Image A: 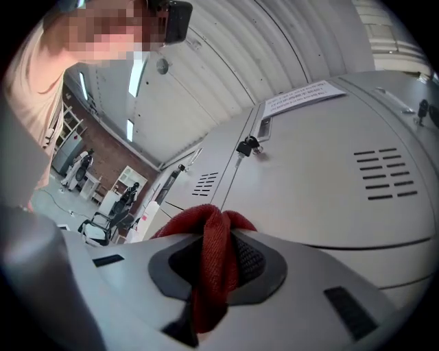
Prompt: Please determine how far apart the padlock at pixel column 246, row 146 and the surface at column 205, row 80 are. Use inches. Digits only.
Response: 66.1

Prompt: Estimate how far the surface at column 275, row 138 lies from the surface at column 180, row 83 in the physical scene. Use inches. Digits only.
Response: 76.2

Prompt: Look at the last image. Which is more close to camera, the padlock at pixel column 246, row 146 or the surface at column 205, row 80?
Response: padlock at pixel column 246, row 146

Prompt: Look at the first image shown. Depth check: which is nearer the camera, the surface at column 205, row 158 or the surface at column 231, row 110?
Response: surface at column 205, row 158

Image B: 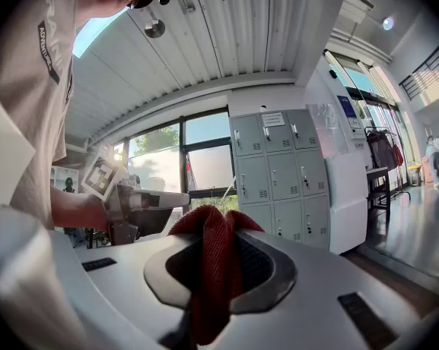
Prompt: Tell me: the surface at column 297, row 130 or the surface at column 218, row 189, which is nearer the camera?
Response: surface at column 297, row 130

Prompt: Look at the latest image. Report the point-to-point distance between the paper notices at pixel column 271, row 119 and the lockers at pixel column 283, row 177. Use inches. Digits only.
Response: 24.0

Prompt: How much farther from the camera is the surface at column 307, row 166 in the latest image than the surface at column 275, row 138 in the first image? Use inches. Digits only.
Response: 29.8

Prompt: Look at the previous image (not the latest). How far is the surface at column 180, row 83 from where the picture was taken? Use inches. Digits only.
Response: 50.0

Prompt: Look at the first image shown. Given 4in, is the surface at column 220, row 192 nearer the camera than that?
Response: No.

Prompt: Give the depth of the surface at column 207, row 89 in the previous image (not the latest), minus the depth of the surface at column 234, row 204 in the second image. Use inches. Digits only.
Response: -19.0

